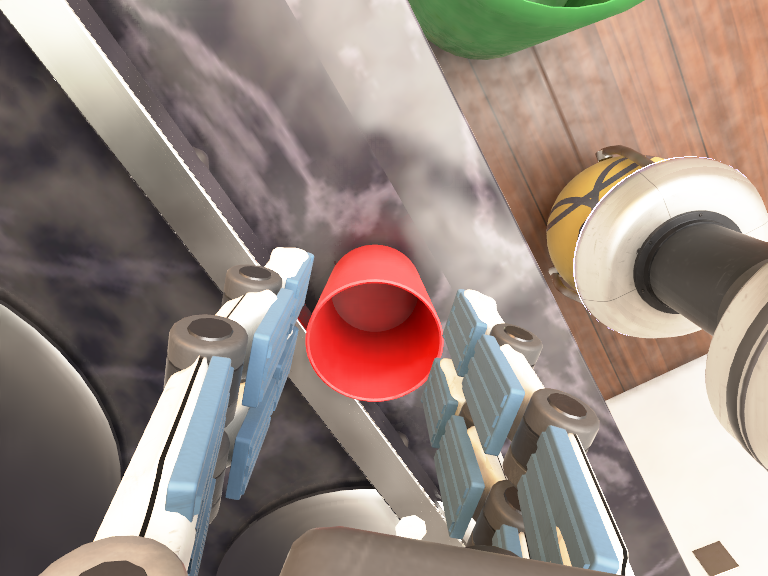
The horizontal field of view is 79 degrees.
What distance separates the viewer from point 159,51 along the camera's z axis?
0.857 feet

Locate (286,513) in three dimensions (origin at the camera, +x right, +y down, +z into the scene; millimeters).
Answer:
(-73, 169, 346)

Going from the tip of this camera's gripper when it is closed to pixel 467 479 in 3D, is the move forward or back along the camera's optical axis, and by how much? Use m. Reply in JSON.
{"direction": "back", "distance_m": 0.031}

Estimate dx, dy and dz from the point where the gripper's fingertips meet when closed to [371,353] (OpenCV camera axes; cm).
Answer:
(-0.4, 1.9, 14.6)

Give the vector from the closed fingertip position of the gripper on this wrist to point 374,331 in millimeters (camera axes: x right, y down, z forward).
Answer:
(-2, 7, 170)

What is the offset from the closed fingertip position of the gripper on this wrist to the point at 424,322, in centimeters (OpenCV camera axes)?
(2.9, -0.2, 13.5)

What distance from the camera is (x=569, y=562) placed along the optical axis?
0.072m

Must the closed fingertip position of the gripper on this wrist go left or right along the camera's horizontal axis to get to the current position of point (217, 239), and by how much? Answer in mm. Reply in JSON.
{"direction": "left", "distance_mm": 90}

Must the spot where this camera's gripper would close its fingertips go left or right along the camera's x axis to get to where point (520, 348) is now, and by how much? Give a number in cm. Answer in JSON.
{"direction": "right", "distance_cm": 4.2}

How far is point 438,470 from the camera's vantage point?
138mm

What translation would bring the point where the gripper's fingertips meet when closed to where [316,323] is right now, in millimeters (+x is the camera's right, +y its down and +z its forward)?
(-33, -3, 110)

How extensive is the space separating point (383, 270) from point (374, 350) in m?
0.072

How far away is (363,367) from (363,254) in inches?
2.69

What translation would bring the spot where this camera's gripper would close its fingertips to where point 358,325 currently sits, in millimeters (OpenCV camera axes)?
(-13, 3, 169)

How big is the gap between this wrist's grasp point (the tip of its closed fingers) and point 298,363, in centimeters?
15.4

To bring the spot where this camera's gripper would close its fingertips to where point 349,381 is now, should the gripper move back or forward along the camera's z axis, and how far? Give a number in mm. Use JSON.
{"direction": "forward", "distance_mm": 115}

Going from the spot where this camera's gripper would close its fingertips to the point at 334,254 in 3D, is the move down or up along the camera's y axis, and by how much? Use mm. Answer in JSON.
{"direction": "up", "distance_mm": 45}

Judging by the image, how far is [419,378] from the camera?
25.4 cm

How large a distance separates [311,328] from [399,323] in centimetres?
9.0

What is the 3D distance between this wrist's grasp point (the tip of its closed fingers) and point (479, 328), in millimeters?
36
